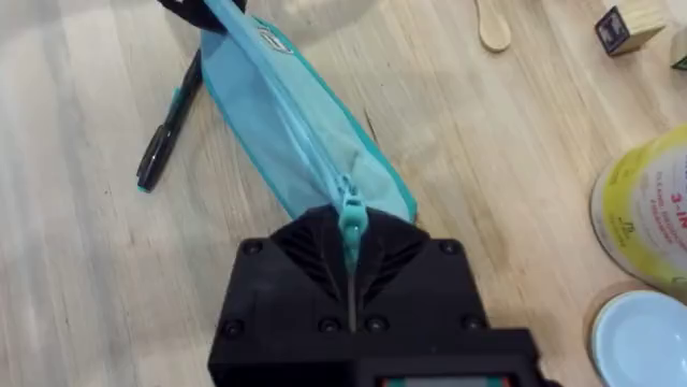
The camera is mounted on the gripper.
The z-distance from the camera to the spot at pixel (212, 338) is 294 mm.
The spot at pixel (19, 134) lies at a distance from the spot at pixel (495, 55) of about 412 mm.
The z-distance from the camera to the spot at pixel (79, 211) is 319 mm.
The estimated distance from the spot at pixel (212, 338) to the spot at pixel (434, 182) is 208 mm.
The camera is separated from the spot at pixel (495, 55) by 335 mm.
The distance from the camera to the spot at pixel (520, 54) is 335 mm.
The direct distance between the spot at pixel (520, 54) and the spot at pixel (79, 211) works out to 388 mm.
